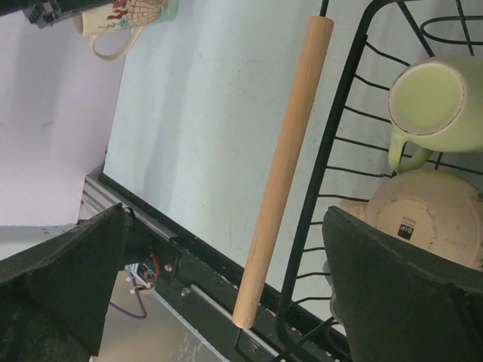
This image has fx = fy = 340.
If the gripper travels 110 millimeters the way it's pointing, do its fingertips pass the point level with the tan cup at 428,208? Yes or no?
Yes
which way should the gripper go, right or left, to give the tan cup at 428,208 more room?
Left
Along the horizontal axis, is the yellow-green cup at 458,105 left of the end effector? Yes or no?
No
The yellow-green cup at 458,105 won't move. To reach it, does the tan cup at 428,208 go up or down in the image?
Up
